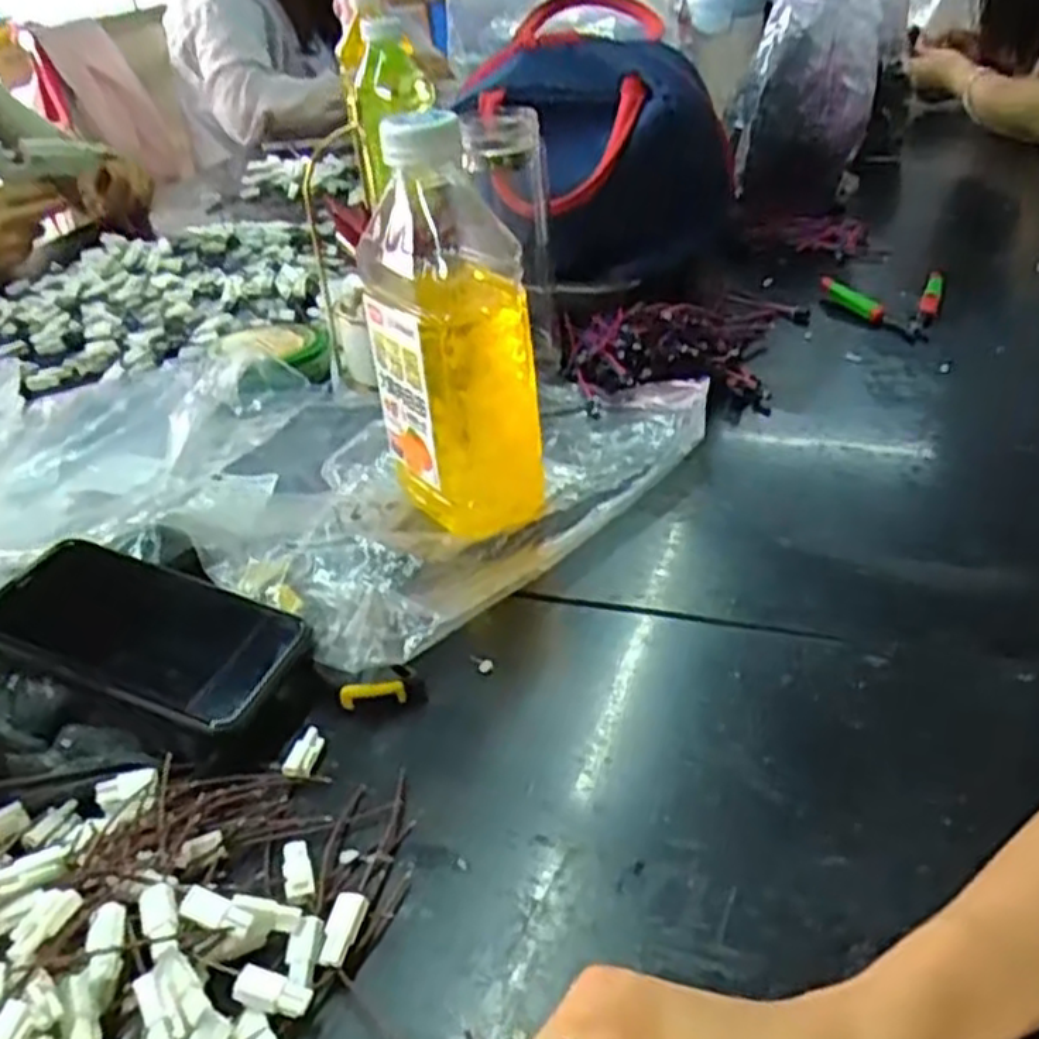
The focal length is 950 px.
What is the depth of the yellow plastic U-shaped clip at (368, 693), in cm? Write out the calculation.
Opposite edges: (339, 698), (406, 689)
Physical size ≈ 3.2 cm
Size in pixels = √((406 - 339)² + (698 - 689)²) = 68 px
Distance from the camera = focal length × physical size / size in pixels = 950 × 3.2 / 68 = 44.7 cm
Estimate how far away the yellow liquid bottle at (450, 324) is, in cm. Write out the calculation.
Opposite edges: (418, 111), (480, 540)
Physical size ≈ 23.8 cm
Size in pixels = √((480 - 418)² + (540 - 111)²) = 433 px
Distance from the camera = focal length × physical size / size in pixels = 950 × 23.8 / 433 = 52.2 cm
